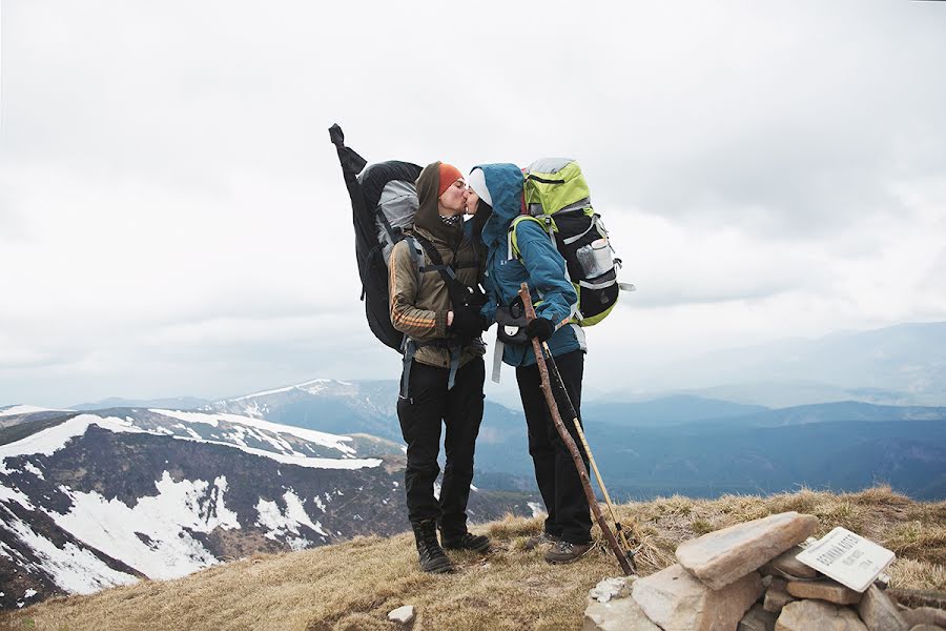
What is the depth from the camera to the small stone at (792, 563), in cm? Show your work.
Edges: (793, 547), (810, 579)
Actual size across the view ≈ 28.5 cm
Apparent size = √((810 - 793)² + (579 - 547)²) = 36 px
Focal length ≈ 530 px
Distance from the camera = focal length · actual size / apparent size = 530 · 28.5 / 36 = 419.6 cm
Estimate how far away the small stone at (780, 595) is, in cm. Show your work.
Edges: (776, 577), (776, 613)
Actual size across the view ≈ 29.1 cm
Apparent size = 613 - 577 = 36 px
Distance from the camera = focal length · actual size / apparent size = 530 · 29.1 / 36 = 428.4 cm
